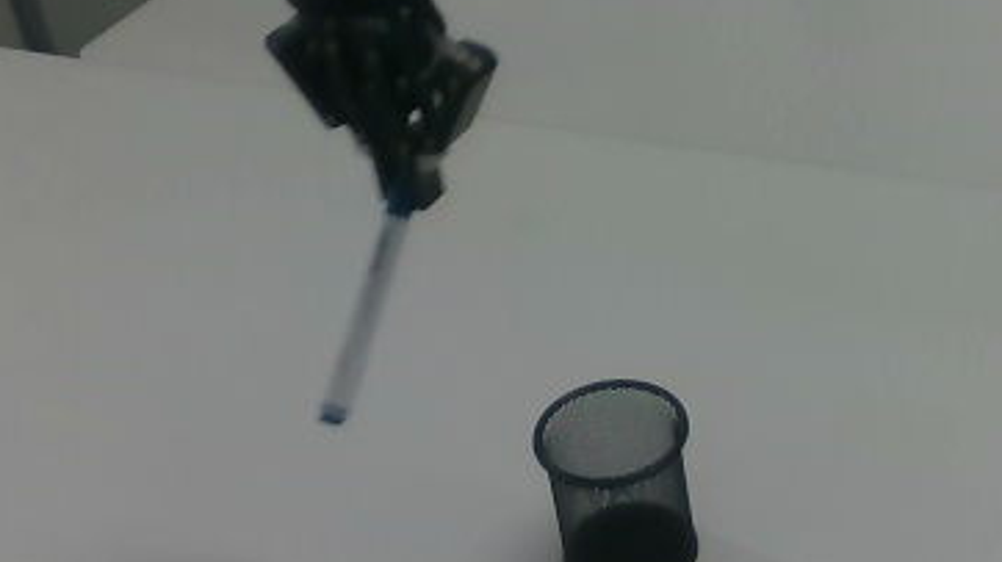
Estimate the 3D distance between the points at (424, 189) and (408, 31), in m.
0.103
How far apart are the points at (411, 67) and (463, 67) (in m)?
0.030
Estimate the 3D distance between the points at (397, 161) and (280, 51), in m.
0.083
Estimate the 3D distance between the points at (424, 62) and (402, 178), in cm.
9.5
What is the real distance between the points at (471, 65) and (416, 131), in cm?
5.9
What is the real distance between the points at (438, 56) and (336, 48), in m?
0.054
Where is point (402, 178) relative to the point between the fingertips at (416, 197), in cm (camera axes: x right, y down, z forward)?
-0.7, -1.0, -0.1
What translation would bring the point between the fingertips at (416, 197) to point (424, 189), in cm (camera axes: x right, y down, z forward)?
0.6, -0.4, -1.9
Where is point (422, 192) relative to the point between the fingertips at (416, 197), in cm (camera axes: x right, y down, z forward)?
0.5, -0.3, -1.9
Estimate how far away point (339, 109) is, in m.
0.874
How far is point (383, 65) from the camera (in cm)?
81.9
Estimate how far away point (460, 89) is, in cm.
80.9
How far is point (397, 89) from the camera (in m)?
0.832
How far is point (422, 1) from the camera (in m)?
0.805
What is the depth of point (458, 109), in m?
0.819
